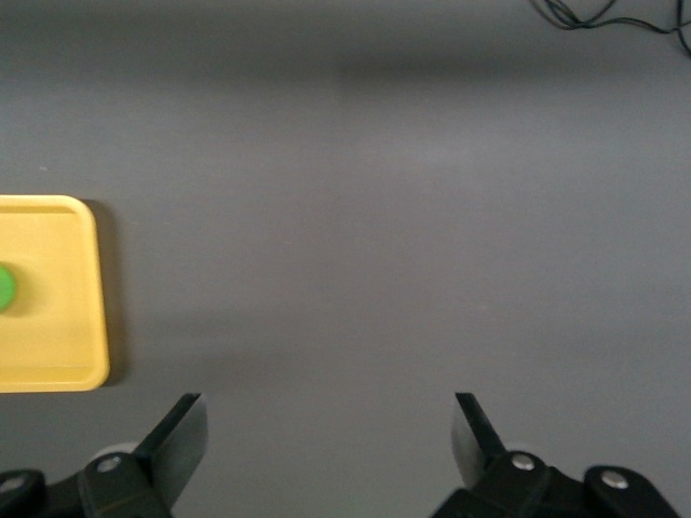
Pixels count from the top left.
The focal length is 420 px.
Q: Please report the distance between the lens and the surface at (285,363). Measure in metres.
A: 0.605 metres
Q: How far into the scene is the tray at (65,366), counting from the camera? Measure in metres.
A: 0.585 metres
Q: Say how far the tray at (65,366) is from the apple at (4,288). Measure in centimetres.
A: 13.0 centimetres
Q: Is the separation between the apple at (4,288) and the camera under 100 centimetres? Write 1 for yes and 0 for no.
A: 1
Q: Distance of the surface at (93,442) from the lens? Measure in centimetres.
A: 61.2 centimetres
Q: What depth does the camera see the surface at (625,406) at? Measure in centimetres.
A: 64.3 centimetres
